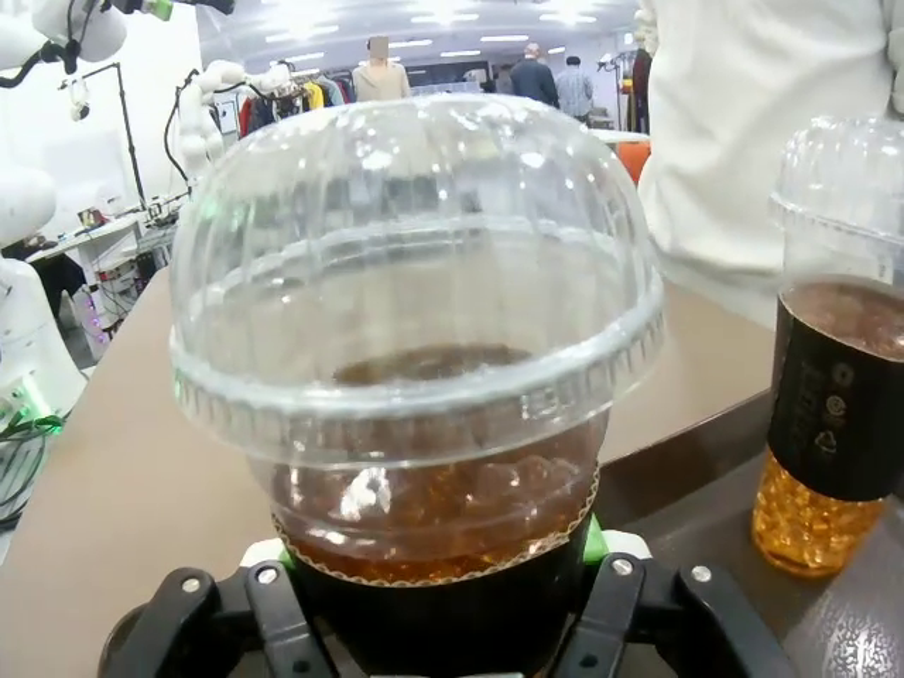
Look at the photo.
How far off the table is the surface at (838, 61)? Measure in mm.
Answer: It's 226 mm up.
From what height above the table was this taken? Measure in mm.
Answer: It's 184 mm up.
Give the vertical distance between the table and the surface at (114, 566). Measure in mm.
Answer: Its height is 0 mm.
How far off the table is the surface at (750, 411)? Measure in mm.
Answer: Its height is 24 mm.
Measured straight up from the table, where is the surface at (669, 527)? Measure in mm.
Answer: It's 0 mm up.
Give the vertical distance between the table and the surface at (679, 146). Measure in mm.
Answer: It's 124 mm up.
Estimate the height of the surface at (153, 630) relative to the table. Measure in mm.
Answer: It's 112 mm up.
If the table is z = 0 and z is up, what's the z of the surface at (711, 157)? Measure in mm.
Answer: It's 118 mm up.
